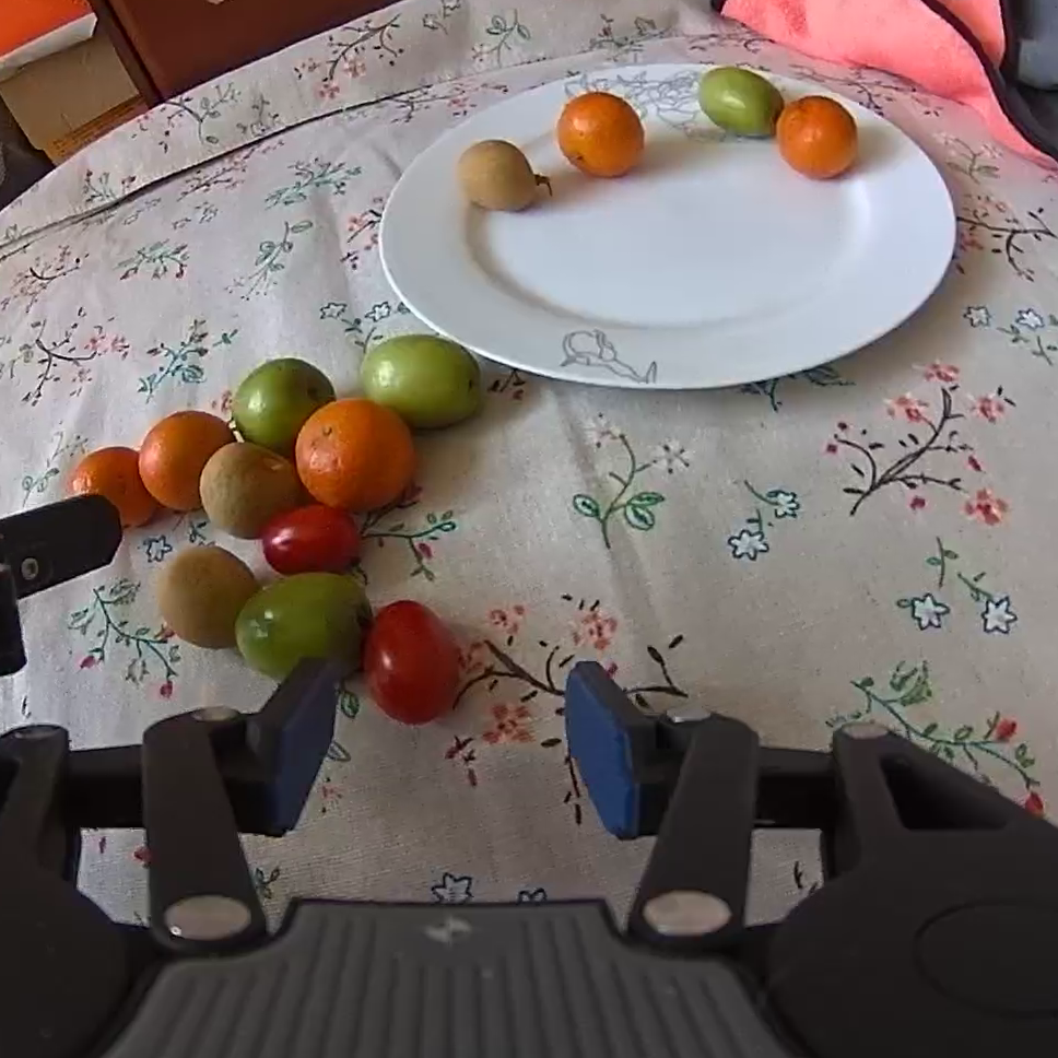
**Question:** Cropping away the half of the image with the part of the plate at (708, 267), which half would be kept, right or left?
**Answer:** left

**Question:** A vertical line sweeps across the photo from right to left. Which does it reach last, the smaller orange at (818, 133) or the small orange at (356, 449)?
**Answer:** the small orange

**Question:** Split the photo with one vertical cut so the red cherry tomato at (411, 651) and the smaller orange at (818, 133) land in different parts: is the red cherry tomato at (411, 651) in the right or left part?
**Answer:** left

**Question:** If a banner gradually covered the image from the bottom up, which of the red cherry tomato at (411, 651) or the small orange at (356, 449) would be hidden first?
**Answer:** the red cherry tomato

**Question:** Of right or left, which half of the picture contains the part of the plate at (708, 267)?
**Answer:** right

